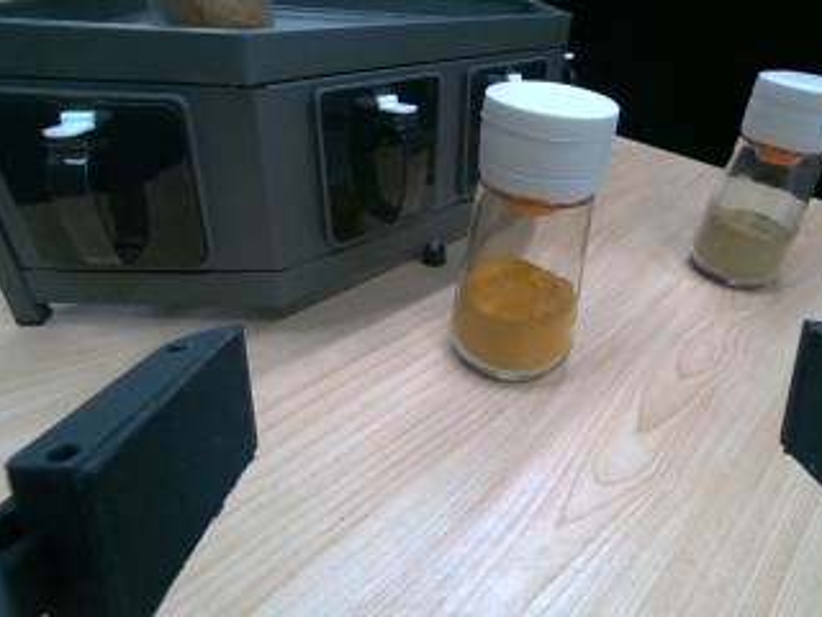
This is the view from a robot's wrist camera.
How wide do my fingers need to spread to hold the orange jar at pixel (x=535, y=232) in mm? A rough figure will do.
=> 58 mm
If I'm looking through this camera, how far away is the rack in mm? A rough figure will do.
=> 261 mm
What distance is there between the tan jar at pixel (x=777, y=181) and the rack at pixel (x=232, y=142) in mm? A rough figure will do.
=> 335 mm
